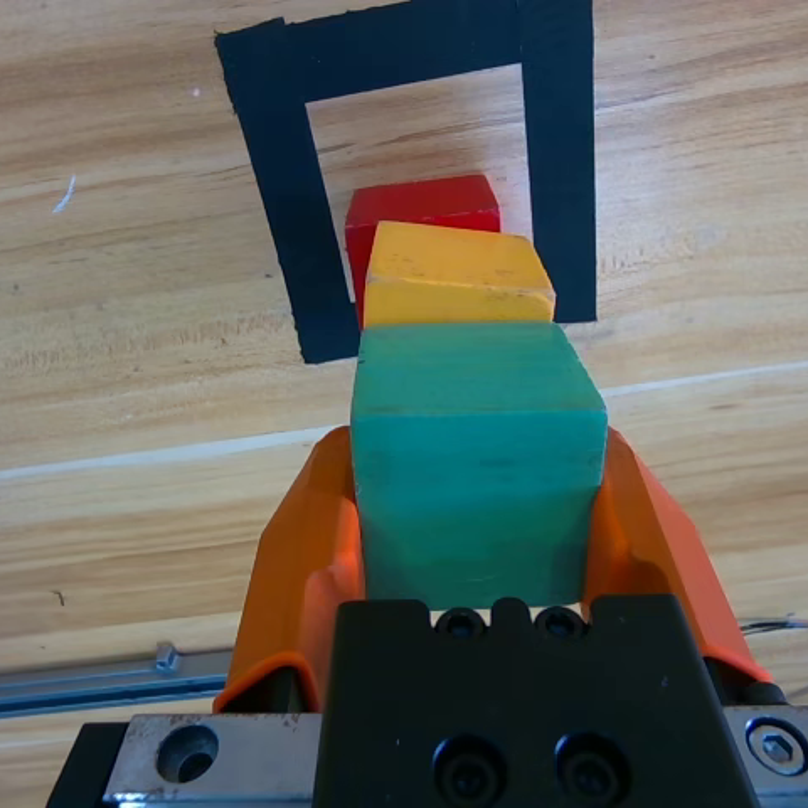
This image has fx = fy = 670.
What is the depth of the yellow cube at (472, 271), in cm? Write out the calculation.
Physical span ≈ 3.9 cm
Endpoints: (368, 274), (545, 269)
Span in pixels = √((545 − 368)² + (274 − 269)²) = 177 px
Depth = focal length × physical span ÷ span in pixels = 670 × 3.9 ÷ 177 = 14.8 cm
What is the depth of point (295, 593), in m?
0.094
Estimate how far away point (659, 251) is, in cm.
21.3
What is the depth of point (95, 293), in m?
0.218
